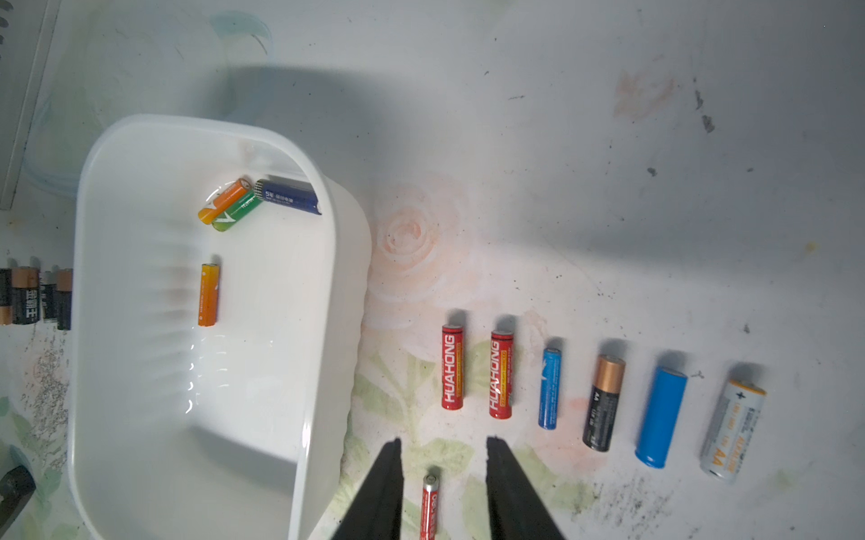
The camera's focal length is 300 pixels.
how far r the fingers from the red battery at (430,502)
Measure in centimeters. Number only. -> 13.1
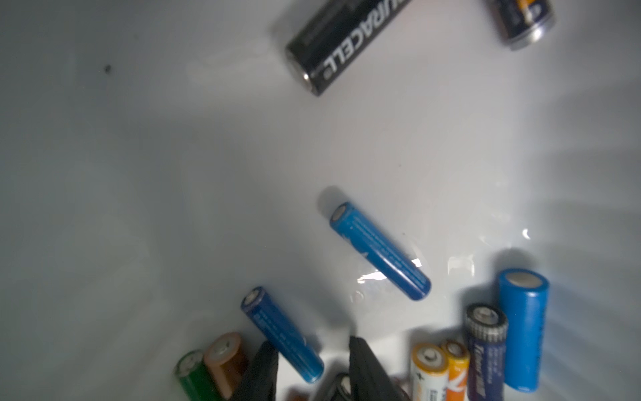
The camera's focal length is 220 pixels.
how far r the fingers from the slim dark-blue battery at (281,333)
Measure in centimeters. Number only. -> 1.8
